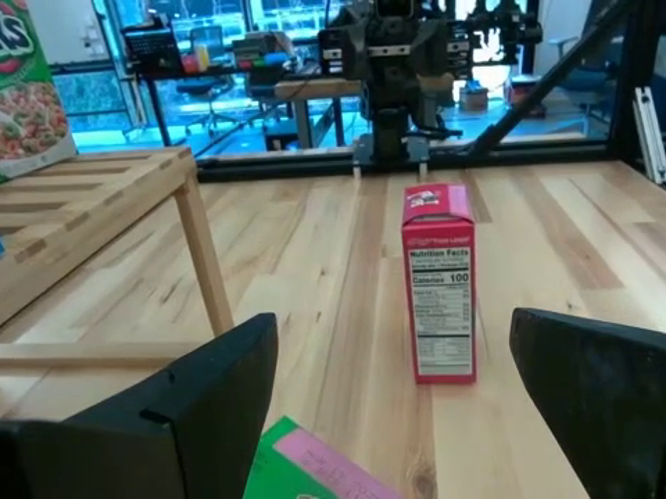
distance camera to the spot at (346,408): 30.7 cm.
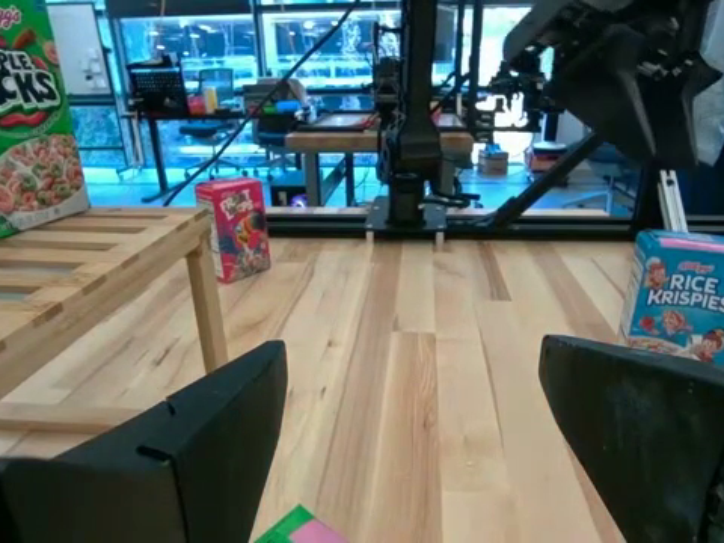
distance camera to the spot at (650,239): 37.9 cm.
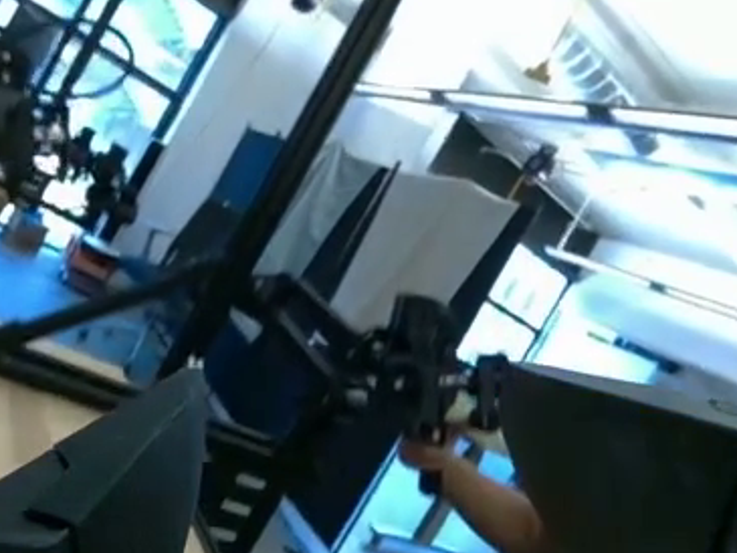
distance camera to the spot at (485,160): 493.5 cm.
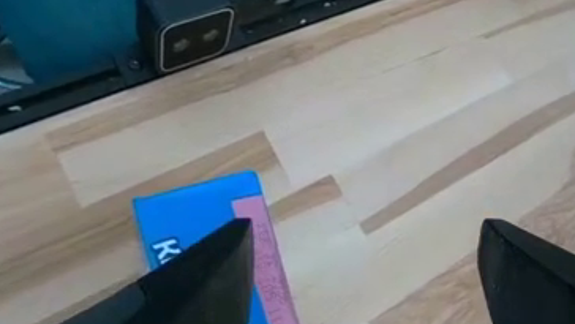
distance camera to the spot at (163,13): 26.9 cm.
